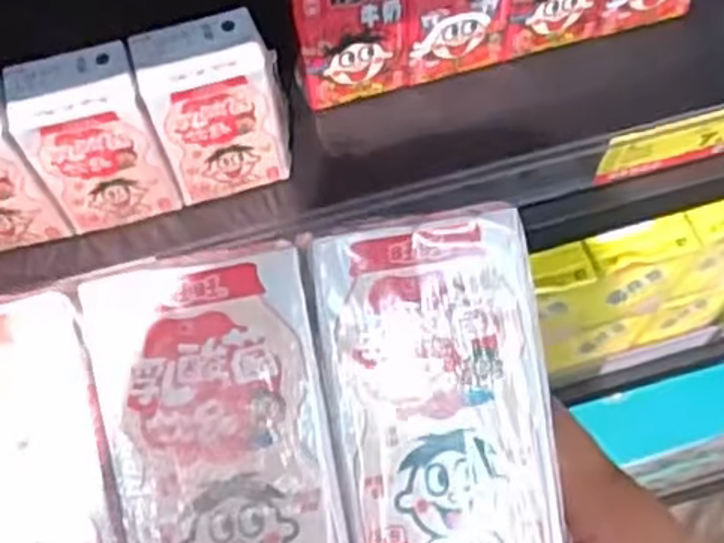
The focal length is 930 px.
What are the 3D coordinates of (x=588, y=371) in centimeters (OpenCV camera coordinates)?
(17.5, 7.7, 72.8)

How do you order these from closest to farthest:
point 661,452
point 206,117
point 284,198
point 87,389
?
point 87,389 < point 206,117 < point 284,198 < point 661,452

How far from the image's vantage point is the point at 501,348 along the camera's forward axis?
0.215m

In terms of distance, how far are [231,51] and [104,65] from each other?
0.165 ft

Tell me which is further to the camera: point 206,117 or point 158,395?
point 206,117

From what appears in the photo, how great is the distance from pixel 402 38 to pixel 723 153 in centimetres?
15.5

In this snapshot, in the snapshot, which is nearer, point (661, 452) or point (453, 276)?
point (453, 276)

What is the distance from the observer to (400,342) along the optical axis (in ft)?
0.699

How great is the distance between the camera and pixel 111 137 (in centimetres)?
36.7

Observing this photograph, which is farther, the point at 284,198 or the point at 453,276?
the point at 284,198

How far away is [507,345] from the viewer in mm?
215

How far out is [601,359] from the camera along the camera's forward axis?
28.53 inches

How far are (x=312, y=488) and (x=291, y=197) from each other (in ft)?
0.763

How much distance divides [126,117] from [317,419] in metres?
0.190

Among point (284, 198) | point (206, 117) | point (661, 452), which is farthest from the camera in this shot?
point (661, 452)

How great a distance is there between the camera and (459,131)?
43.8cm

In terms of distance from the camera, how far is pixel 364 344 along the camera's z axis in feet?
0.693

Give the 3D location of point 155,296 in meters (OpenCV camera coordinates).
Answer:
(-0.045, 0.005, 0.204)

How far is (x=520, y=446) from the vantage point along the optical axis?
0.714ft

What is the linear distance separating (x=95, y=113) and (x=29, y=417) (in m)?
0.176

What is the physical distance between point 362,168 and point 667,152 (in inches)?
5.36

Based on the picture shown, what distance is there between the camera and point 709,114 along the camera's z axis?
1.331 ft

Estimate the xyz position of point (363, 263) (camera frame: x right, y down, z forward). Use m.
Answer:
(0.000, -0.002, 0.210)
